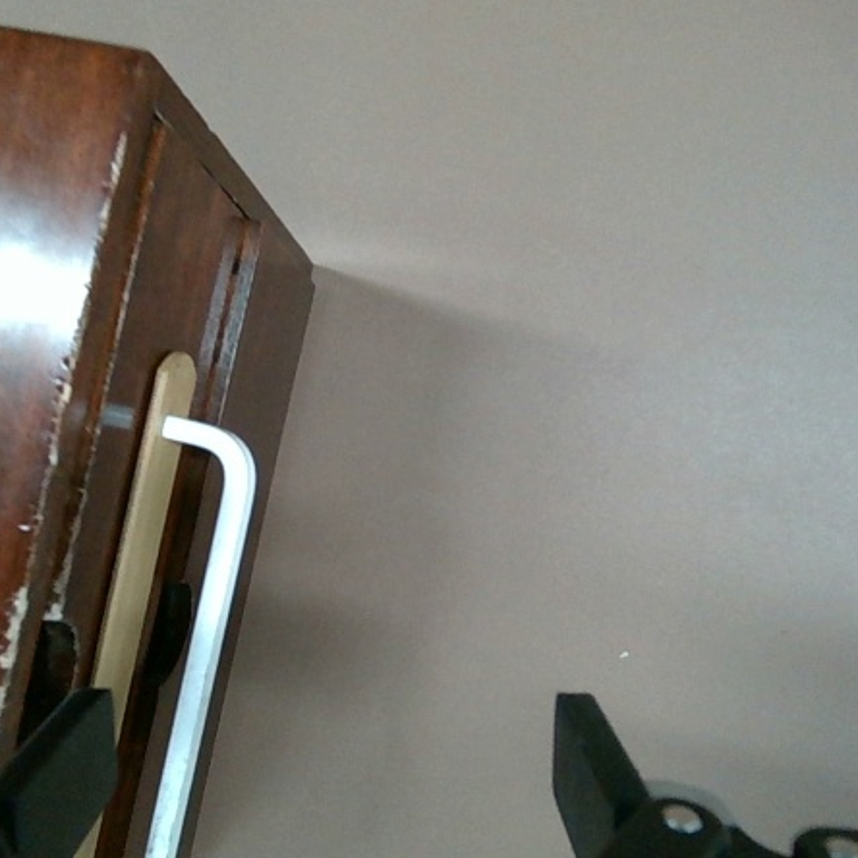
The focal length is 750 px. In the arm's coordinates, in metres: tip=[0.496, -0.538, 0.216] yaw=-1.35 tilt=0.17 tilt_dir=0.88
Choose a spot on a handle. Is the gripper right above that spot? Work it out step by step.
Handle: pixel (213, 596)
Going straight down, the gripper lands at: (408, 590)
Error right in the picture ≈ -0.051 m
Error up in the picture ≈ 0.020 m
Picture right, in the arm's axes = (cos(yaw), sin(yaw)) = (cos(-1.35), sin(-1.35)) = (0.219, -0.976)
Picture up, in the arm's axes = (-sin(yaw), cos(yaw)) = (0.976, 0.219)
Move = error right × picture right + error up × picture up = -0.051 × (0.219, -0.976) + 0.020 × (0.976, 0.219) = (0.008, 0.054) m
Target = tip + move = (0.496, -0.538) + (0.008, 0.054) = (0.504, -0.484) m
Length of the move = √(0.008² + 0.054²) = 0.055 m
Lined up (within 0.02 m)? 0.055 ≥ 0.02, so no
